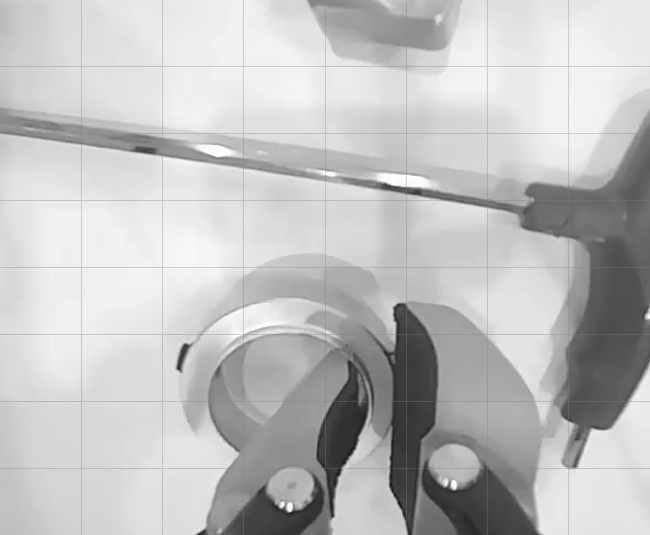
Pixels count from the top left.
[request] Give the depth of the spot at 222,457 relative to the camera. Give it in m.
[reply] 0.142
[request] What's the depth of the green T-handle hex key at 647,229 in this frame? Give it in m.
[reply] 0.101
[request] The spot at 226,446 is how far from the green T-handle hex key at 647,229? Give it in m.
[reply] 0.112
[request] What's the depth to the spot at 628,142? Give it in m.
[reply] 0.110
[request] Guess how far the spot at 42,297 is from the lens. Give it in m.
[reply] 0.138
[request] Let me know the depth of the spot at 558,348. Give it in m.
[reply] 0.124
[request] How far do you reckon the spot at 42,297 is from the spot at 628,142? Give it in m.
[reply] 0.144
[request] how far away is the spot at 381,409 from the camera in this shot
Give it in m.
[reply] 0.122
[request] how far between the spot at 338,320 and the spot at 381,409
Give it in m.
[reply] 0.024
